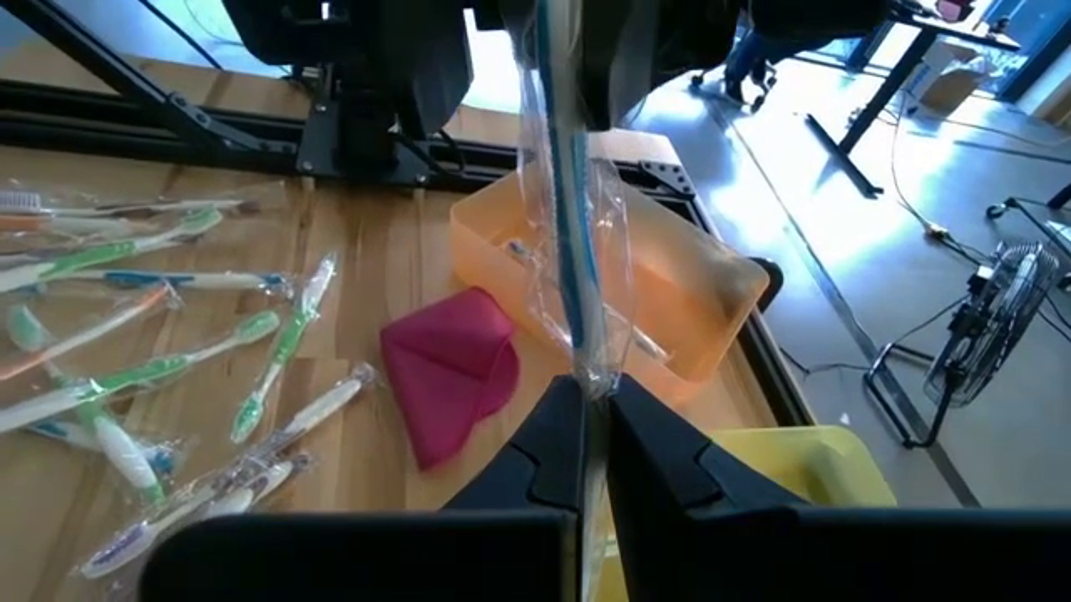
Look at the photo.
**Measured side to side, is the magenta cloth larger than 3 inches?**
yes

**ok so the orange bin and the magenta cloth, which one is further away from the camera in this shot**
the orange bin

**The magenta cloth at (449, 372) and the orange bin at (671, 285): distance, in inches?**
~10.3 inches

